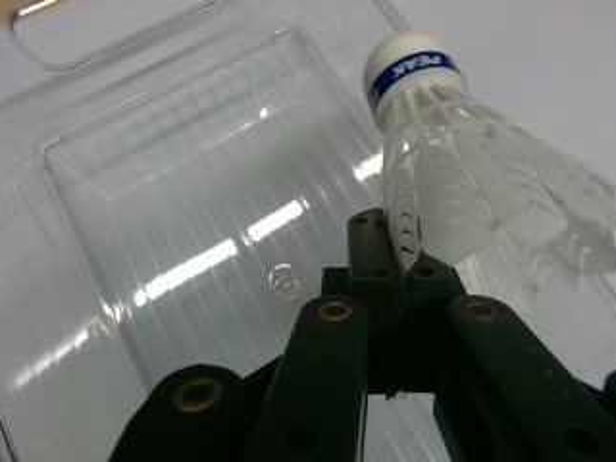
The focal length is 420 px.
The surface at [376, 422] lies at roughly 6.8in from the camera.
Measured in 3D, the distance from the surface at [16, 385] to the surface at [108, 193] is 3.6in.
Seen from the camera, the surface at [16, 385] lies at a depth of 7.5in.
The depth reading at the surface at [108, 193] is 8.3in.
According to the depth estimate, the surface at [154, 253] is 7.9in from the camera.
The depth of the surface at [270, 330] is 7.4in.
